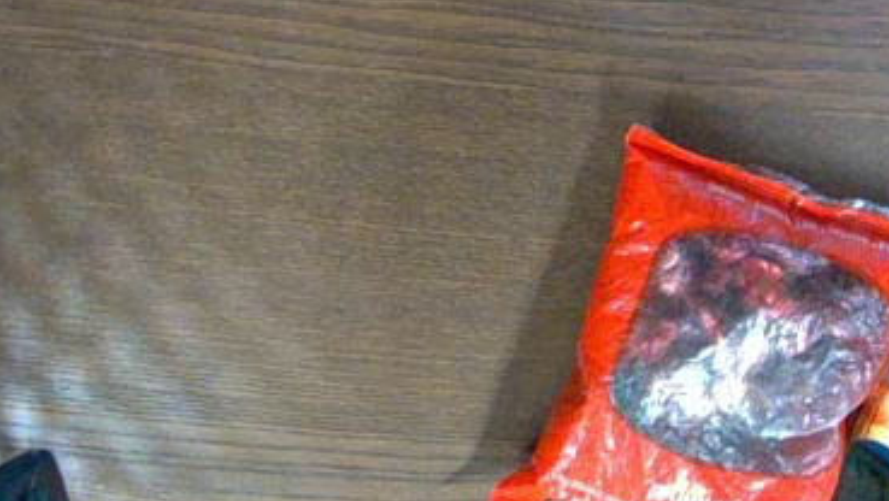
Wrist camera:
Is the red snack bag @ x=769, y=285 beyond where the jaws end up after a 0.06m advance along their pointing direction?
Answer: Yes.
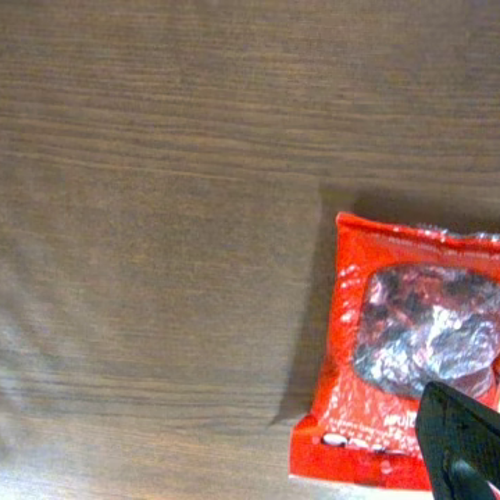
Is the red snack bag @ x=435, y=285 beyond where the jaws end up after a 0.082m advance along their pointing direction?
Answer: Yes.
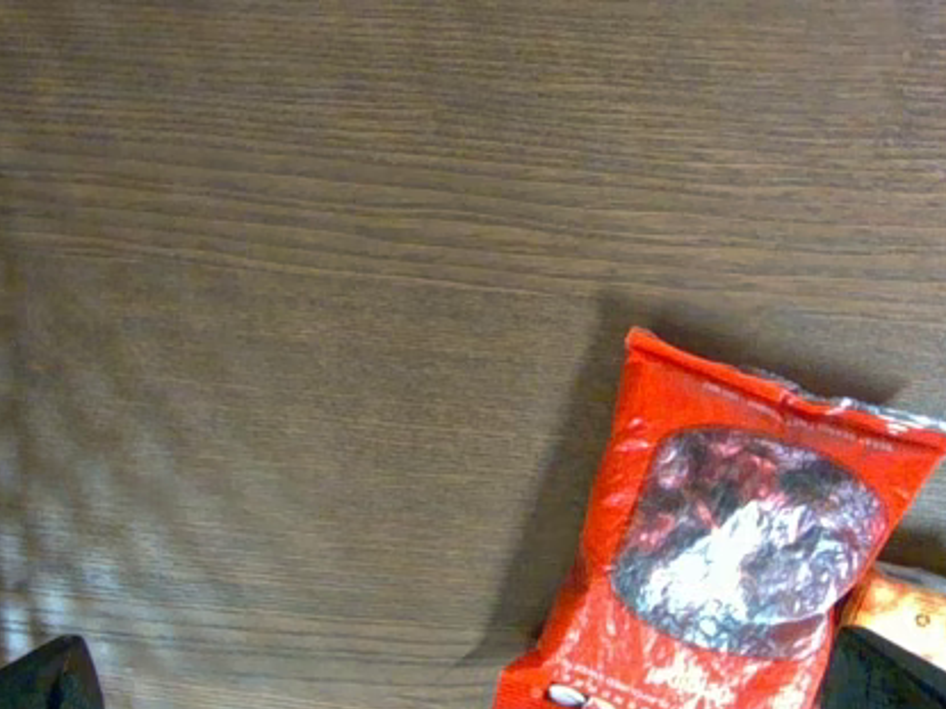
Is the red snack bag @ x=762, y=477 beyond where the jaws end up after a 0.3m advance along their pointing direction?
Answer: No.
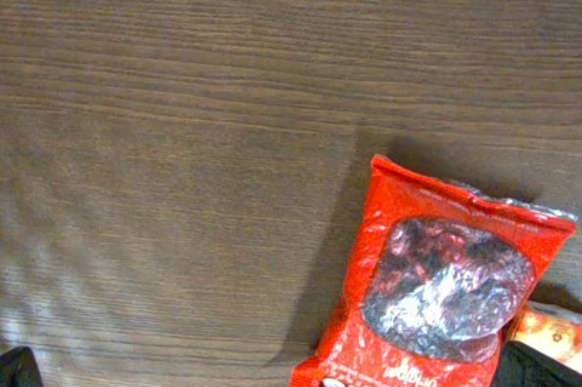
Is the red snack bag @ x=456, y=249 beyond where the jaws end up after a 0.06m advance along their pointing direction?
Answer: Yes.
